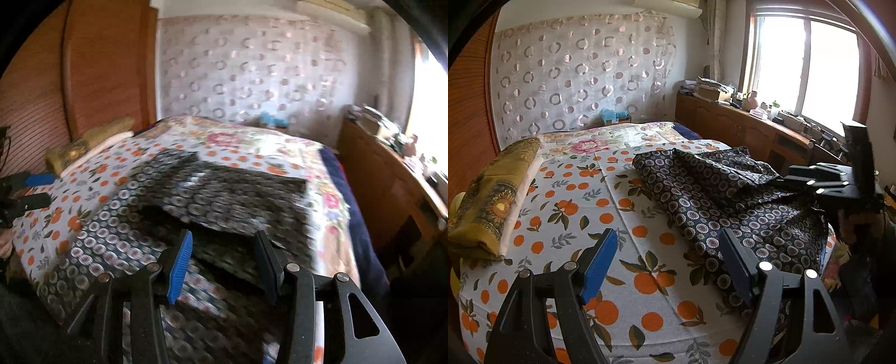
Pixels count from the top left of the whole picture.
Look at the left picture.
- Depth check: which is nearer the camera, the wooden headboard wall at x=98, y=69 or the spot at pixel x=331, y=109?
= wooden headboard wall at x=98, y=69
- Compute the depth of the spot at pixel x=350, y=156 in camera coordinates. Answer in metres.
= 1.533
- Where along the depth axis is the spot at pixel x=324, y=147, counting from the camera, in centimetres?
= 129.2
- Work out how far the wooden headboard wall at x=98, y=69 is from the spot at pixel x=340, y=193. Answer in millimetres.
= 1566
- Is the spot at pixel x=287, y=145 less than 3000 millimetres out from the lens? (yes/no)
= yes
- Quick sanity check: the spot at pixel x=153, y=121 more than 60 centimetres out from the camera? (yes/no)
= yes
